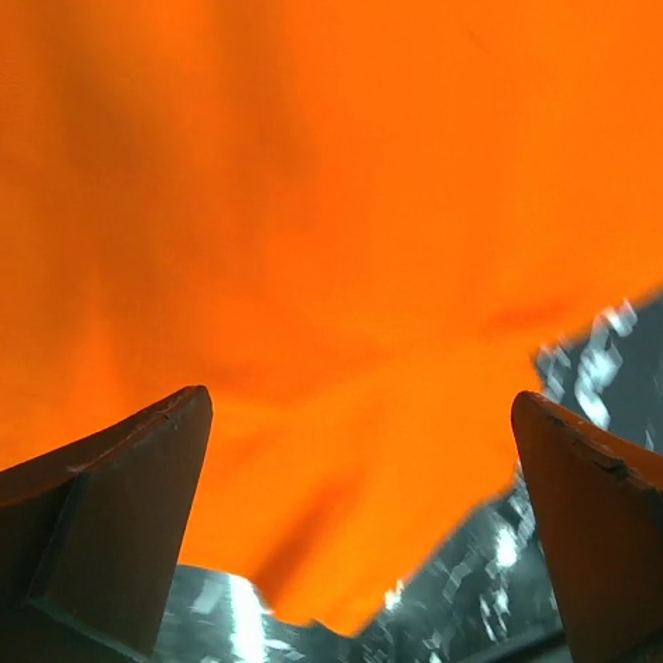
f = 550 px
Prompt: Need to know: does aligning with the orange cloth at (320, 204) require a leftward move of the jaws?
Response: Yes.

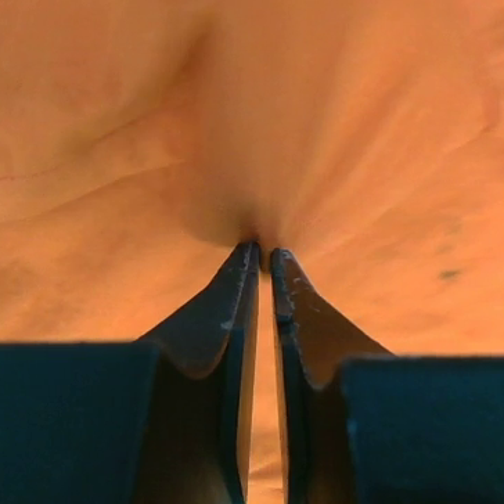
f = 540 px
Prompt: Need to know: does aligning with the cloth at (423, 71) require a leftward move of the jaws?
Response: No.

